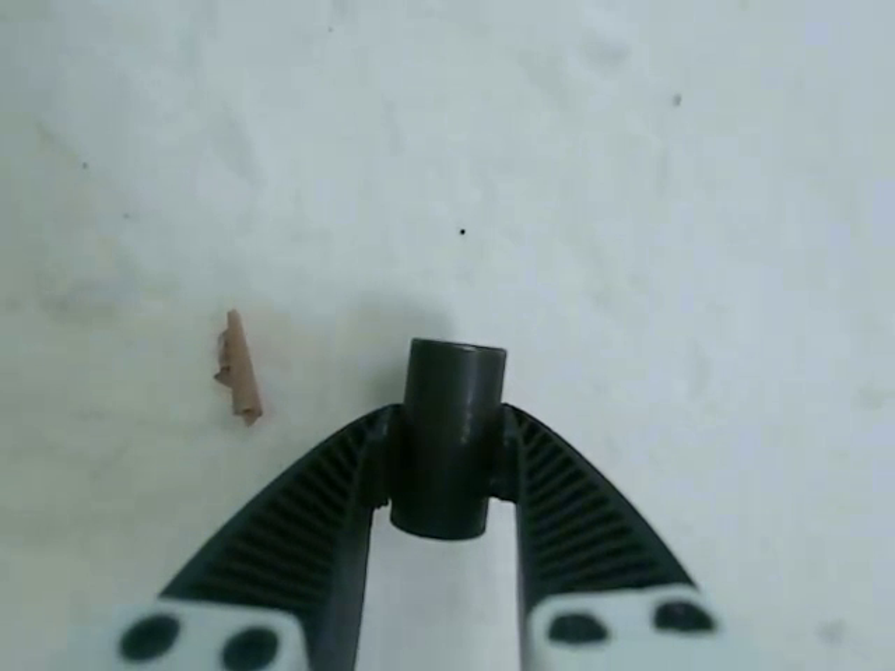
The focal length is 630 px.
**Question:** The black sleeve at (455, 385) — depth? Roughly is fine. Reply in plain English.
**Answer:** From the viewpoint of this photo, the black sleeve at (455, 385) is 11cm away.

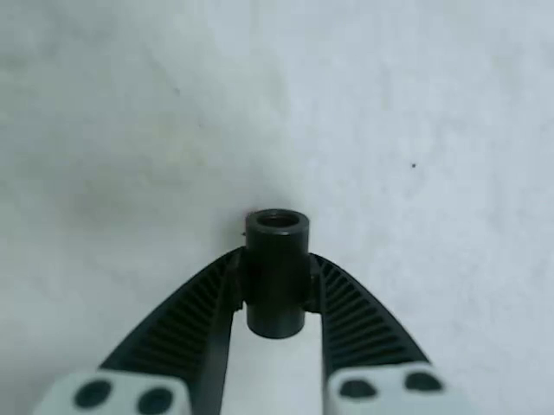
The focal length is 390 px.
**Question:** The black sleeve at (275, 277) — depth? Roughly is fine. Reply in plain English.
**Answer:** From the viewpoint of this photo, the black sleeve at (275, 277) is 11cm away.

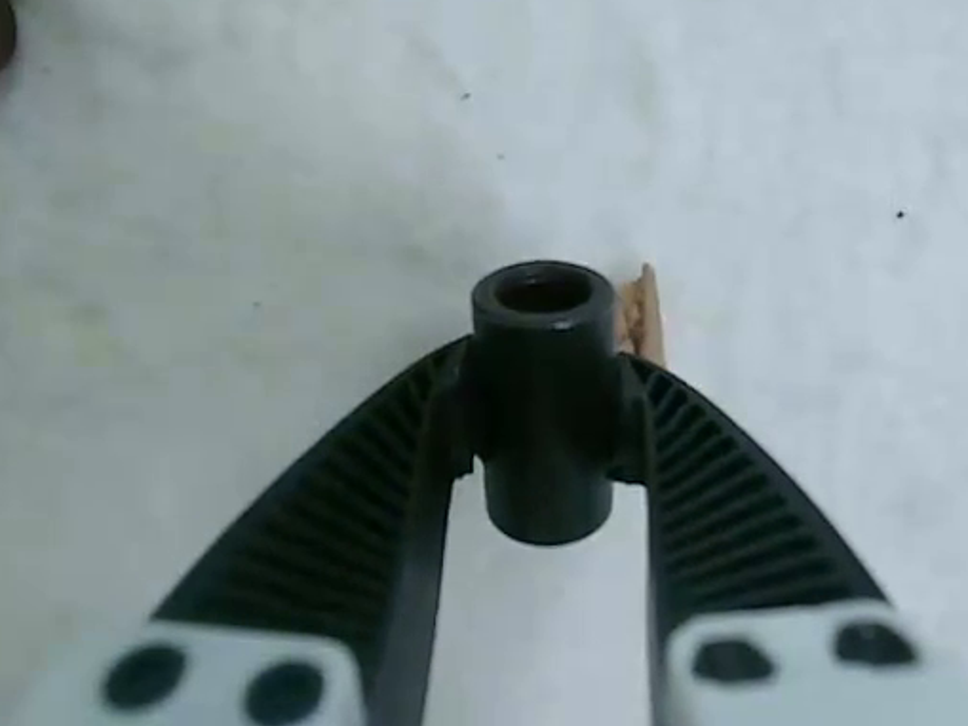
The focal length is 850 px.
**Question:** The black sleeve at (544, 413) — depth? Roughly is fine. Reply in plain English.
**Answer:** From the viewpoint of this photo, the black sleeve at (544, 413) is 12cm away.

